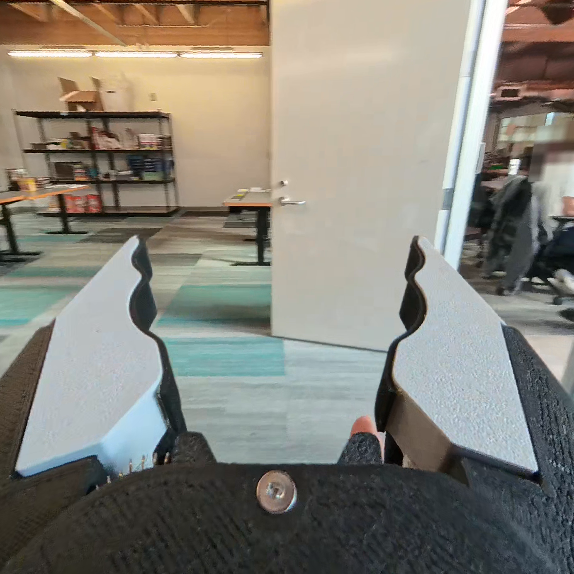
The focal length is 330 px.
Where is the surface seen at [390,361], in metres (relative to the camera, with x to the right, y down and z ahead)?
(0.023, 0.016, 0.079)

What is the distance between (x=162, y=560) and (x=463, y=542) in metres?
0.040

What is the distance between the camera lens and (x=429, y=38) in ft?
4.732

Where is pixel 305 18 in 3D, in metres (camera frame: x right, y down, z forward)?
(0.084, -1.303, 1.509)

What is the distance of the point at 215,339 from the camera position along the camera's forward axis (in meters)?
2.225

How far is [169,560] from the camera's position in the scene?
0.046 m

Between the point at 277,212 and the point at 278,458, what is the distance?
123.5 centimetres

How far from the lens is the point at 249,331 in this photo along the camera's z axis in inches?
91.75

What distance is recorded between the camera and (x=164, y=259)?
3.740m

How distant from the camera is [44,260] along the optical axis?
3653 mm

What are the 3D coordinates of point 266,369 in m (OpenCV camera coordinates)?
(-0.125, 0.454, 1.945)

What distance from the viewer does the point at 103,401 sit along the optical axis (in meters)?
0.069

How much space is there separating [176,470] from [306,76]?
1.904 metres

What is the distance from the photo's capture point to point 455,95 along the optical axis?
1.507 m

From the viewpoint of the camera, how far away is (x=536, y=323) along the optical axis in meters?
2.449
